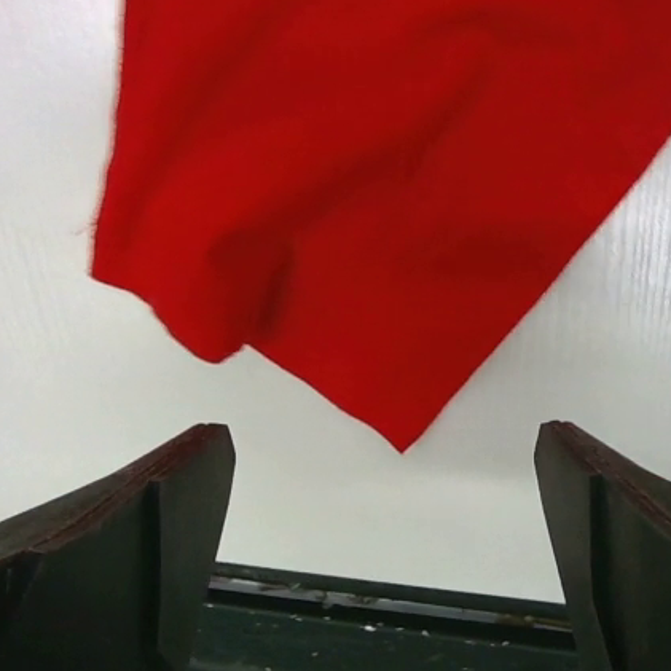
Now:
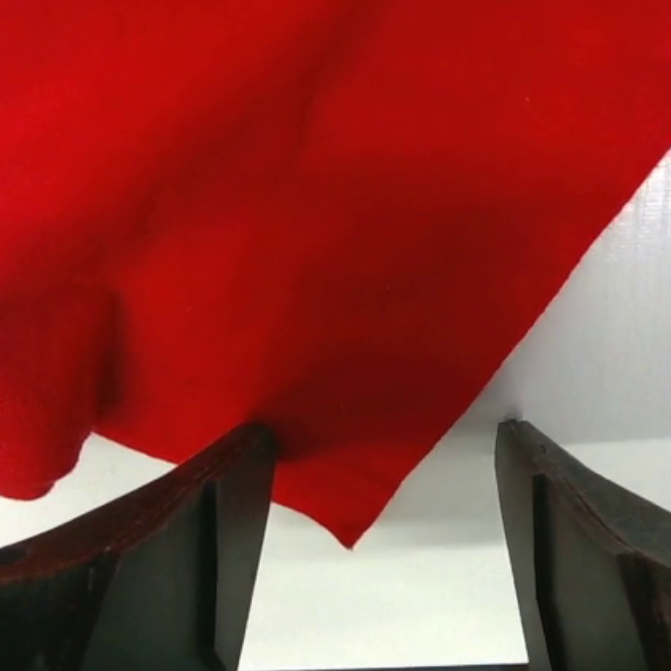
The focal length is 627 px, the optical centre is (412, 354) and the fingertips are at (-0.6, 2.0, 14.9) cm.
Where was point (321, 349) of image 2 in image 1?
[405, 299]
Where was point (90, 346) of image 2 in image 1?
[268, 275]
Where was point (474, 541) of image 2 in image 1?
[492, 473]
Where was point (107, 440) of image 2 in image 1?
[253, 350]
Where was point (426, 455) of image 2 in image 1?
[464, 388]
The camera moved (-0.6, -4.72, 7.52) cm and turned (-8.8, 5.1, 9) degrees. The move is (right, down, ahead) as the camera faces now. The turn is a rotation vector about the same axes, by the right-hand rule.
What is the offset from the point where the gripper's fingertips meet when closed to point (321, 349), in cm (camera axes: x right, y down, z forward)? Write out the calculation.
In image 1: (405, 299)
Lens distortion: small
Corrected for the turn = (405, 299) rotated by (8.8, -5.1, -9) degrees = (332, 206)
Parallax in y = 206 - 349 = -143 px
Pixels from centre = 206 - 354 = -148 px
Depth = (focal length * move down - pixels from centre * move ahead) / parallax = (627 * (-4.72) - (-148) * 7.52) / (-143) = (-2959.44 - (-1112.96)) / (-143) = -1846.48 / (-143) = 12.9 cm
Right of the camera = (x - centre x) * depth / focal length = (321 - 412) * 12.9 / 627 = -1.9 cm
Down from the camera = (y - centre y) * depth / focal length = (349 - 354) * 12.9 / 627 = -0.1 cm
From the fingertips = (right, down, depth) - fingertips = (-1.9, -0.1, 12.9) - (-0.6, 2.0, 14.9) = (-1.3, -2.1, -2.0) cm
Between the fingers? no
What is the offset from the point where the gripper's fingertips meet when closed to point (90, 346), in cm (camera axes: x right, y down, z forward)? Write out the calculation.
In image 1: (268, 275)
Lens distortion: small
Corrected for the turn = (268, 275) rotated by (8.8, -5.1, -9) degrees = (184, 201)
Parallax in y = 201 - 346 = -145 px
Pixels from centre = 201 - 354 = -153 px
Depth = (focal length * move down - pixels from centre * move ahead) / parallax = (627 * (-4.72) - (-153) * 7.52) / (-145) = (-2959.44 - (-1150.56)) / (-145) = -1808.88 / (-145) = 12.5 cm
Right of the camera = (x - centre x) * depth / focal length = (90 - 412) * 12.5 / 627 = -6.4 cm
Down from the camera = (y - centre y) * depth / focal length = (346 - 354) * 12.5 / 627 = -0.2 cm
From the fingertips = (right, down, depth) - fingertips = (-6.4, -0.2, 12.5) - (-0.6, 2.0, 14.9) = (-5.8, -2.2, -2.4) cm
Between the fingers? no
